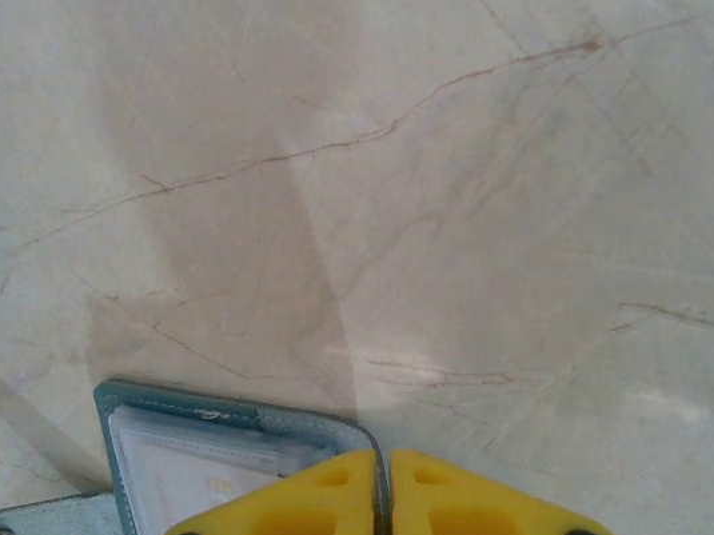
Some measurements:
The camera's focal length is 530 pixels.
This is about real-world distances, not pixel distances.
Point [665, 40] and point [326, 356] sit about 89 mm from each other.
The estimated depth of point [19, 290] from the camera is 163 mm.
In the real scene, point [451, 514] and point [417, 119] are separated by 67 mm, point to point.
Point [665, 40] and point [342, 214] differ in depth, and the closer of them is point [665, 40].
In the real scene, point [314, 522] and point [342, 214] are separated by 61 mm, point to point.
